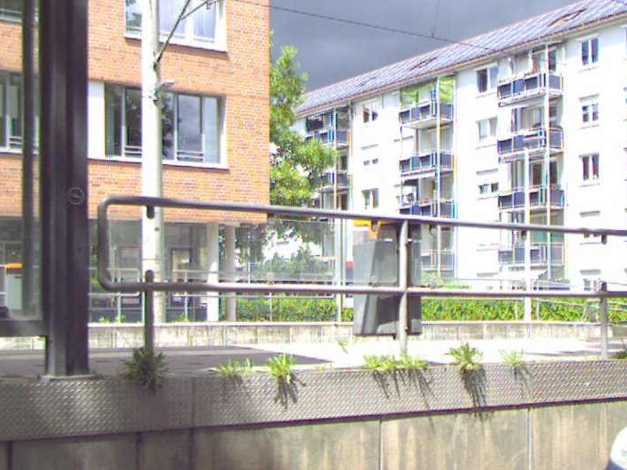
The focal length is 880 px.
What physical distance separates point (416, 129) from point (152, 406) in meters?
50.6

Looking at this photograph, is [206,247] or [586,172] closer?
[206,247]

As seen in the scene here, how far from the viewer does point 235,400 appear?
459cm

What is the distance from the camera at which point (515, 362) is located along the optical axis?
5705 mm

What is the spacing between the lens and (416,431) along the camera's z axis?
5.22 m

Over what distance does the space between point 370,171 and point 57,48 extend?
5338 cm

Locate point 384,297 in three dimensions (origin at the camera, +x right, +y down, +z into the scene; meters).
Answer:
(0.43, 0.37, 5.36)

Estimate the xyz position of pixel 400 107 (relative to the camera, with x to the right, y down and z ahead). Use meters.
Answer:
(5.07, -7.20, 52.40)

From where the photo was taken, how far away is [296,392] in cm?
483

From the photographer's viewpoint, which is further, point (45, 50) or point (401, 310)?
point (401, 310)

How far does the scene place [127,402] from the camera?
427 centimetres

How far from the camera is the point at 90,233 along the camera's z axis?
433cm

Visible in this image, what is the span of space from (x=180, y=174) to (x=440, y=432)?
17480mm

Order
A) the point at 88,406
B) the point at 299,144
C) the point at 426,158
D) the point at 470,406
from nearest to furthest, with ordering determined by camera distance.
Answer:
the point at 88,406 < the point at 470,406 < the point at 299,144 < the point at 426,158

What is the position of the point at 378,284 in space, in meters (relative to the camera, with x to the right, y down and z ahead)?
(0.39, 0.29, 5.28)

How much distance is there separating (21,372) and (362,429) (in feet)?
6.26

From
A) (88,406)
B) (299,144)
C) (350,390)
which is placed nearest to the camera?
(88,406)

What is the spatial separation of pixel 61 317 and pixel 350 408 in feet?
5.58

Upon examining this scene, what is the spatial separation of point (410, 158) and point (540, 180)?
958 cm

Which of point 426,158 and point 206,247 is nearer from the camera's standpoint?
point 206,247

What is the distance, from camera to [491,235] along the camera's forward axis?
4884 centimetres

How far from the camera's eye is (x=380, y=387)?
508 centimetres

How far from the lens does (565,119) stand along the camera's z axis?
4500 centimetres
